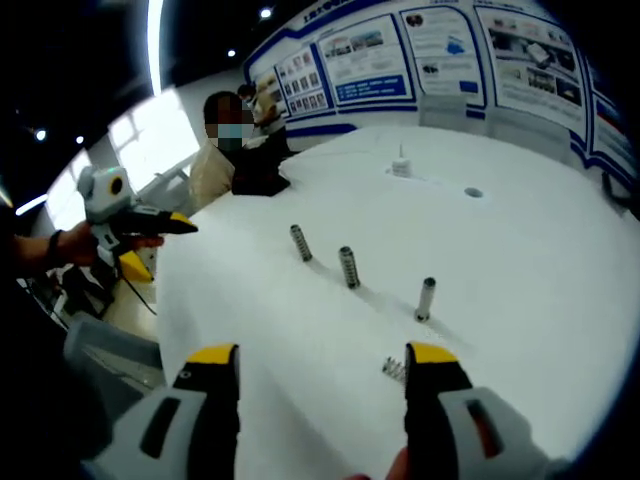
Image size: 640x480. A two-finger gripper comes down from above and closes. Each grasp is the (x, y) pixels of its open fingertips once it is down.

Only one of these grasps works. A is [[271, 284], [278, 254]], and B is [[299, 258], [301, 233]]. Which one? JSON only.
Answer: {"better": "B", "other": "misses"}

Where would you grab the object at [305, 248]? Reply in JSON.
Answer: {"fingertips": [[296, 257], [305, 234]]}

